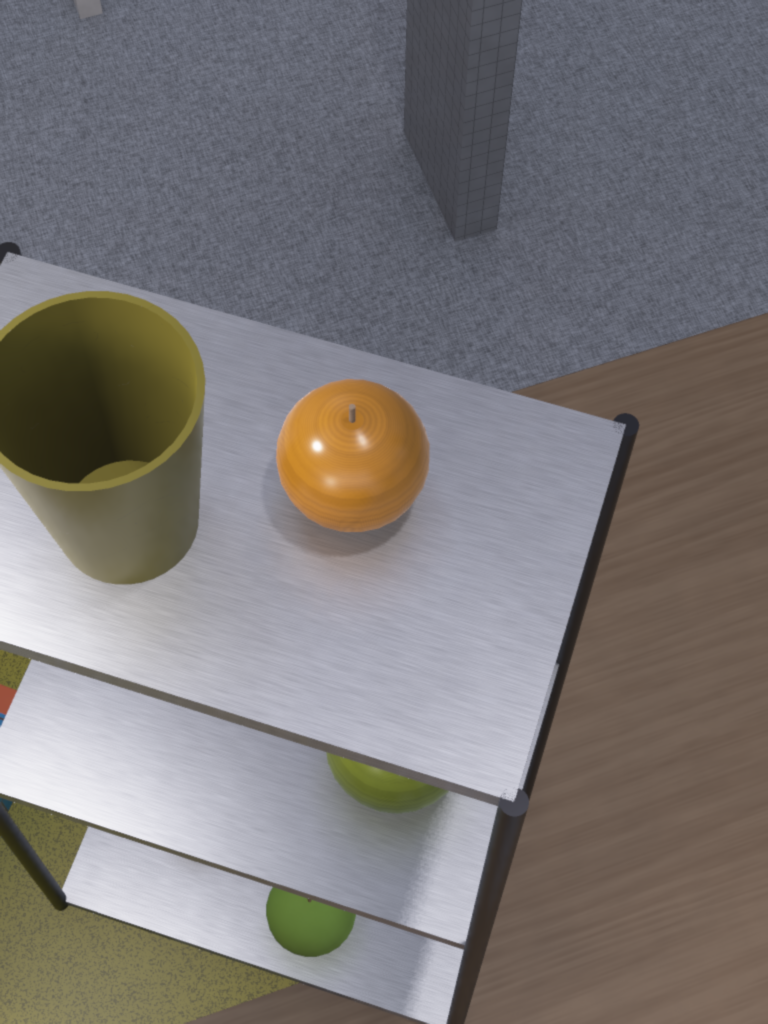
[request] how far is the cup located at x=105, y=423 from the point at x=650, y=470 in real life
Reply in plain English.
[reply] approx 72.1 centimeters
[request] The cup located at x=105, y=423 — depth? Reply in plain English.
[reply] 65.3 centimeters or so.
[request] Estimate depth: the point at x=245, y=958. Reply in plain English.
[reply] It's about 110.7 centimeters away.
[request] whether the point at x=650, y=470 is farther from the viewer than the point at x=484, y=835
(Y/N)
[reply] Y
